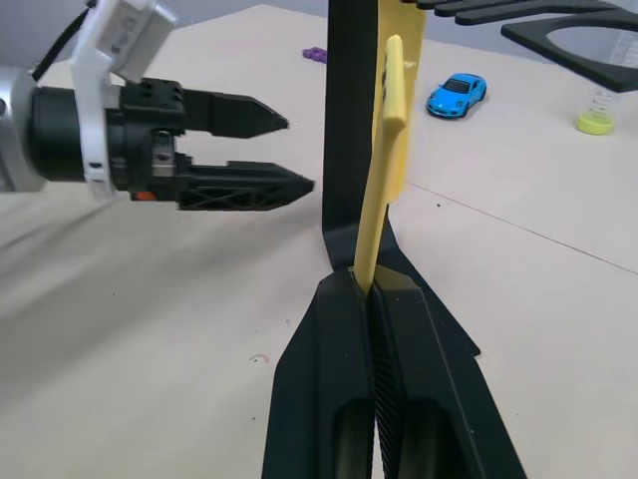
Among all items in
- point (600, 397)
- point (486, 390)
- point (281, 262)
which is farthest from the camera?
point (281, 262)

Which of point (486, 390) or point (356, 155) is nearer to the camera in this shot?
point (486, 390)

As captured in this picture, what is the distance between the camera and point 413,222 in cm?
30.4

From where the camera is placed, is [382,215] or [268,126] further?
[268,126]

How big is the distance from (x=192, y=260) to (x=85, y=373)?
3.63 inches

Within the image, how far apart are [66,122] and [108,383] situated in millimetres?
136

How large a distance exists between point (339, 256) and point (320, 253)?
1.7 cm

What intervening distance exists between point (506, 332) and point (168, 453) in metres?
0.192

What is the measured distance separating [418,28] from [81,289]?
246mm

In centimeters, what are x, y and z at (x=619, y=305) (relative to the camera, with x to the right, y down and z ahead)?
(19.0, 4.2, 24.6)

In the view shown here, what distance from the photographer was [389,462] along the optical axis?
0.066 metres

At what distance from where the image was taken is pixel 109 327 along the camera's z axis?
9.10 inches

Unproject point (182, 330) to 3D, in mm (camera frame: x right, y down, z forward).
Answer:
(-80, 54, 230)

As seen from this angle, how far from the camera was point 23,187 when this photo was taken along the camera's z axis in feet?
0.650

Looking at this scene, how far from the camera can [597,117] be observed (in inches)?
16.34

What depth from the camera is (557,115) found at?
455 millimetres

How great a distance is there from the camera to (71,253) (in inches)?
10.89

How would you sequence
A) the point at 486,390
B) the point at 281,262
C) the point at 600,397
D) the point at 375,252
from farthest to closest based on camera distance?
1. the point at 281,262
2. the point at 600,397
3. the point at 375,252
4. the point at 486,390

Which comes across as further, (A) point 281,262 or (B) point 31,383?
(A) point 281,262

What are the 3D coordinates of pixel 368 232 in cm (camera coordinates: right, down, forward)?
(1.0, -0.1, 7.8)

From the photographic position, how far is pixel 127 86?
0.677 feet

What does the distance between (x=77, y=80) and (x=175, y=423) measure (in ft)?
0.557

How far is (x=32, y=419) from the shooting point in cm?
19.3
